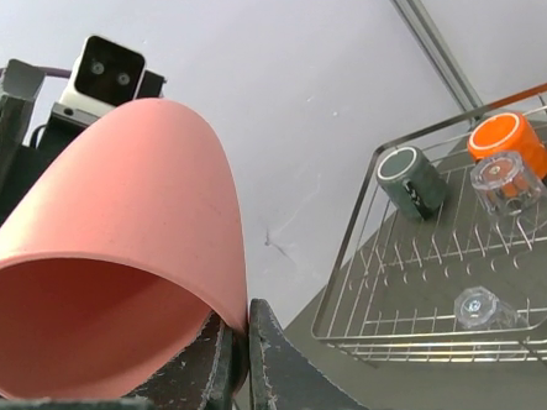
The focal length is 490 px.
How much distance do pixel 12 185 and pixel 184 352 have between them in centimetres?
20.7

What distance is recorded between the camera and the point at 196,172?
0.149 meters

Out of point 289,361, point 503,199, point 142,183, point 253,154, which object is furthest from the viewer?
point 253,154

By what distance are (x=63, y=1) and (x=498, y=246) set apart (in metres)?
0.707

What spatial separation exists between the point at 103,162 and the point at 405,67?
2.855 feet

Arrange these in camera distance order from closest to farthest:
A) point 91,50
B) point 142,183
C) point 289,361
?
1. point 289,361
2. point 142,183
3. point 91,50

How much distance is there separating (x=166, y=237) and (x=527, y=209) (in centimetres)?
63.1

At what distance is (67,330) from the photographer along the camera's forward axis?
0.156 meters

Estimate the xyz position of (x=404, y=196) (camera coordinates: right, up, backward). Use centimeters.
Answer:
(21.1, 1.2, -79.2)

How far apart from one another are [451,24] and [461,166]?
241mm

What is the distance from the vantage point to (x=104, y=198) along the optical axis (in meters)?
0.120

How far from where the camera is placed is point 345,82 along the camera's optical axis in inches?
34.98

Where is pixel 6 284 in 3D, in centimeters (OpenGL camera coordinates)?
(-7.8, -2.3, -13.6)

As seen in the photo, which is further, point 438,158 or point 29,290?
point 438,158

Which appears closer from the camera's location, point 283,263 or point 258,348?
point 258,348

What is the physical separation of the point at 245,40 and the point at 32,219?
2.445 ft

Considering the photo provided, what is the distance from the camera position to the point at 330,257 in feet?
3.186

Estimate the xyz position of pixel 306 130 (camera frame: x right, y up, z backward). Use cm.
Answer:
(5.9, 13.3, -88.7)

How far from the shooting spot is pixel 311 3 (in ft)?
2.728

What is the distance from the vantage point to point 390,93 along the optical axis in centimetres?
92.5

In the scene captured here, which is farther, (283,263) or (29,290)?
(283,263)

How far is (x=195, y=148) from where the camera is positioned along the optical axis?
16.2cm

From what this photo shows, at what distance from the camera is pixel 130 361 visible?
16.1cm
